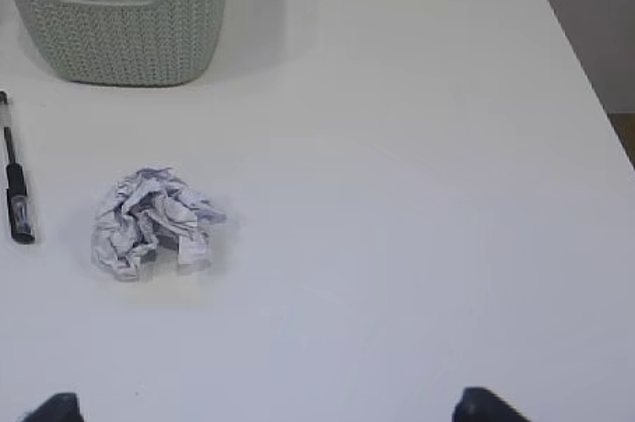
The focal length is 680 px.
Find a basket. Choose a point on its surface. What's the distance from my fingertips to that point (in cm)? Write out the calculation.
Where the fingertips would meet: at (266, 410), depth ≈ 12.1 cm
Basket: at (119, 21), depth ≈ 46.5 cm
Ahead = object depth − fingertip depth = 46.5 − 12.1 = 34.4 cm
Right of the fingertips ≈ -10.2 cm
Down from the fingertips ≈ -19.1 cm
Distance = √(ahead² + right² + down²) = √(34.4² + (-10.2)² + (-19.1)²) = 40.6 cm
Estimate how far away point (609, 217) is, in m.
0.452
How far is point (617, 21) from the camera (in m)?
1.286
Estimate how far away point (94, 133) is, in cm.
49.0
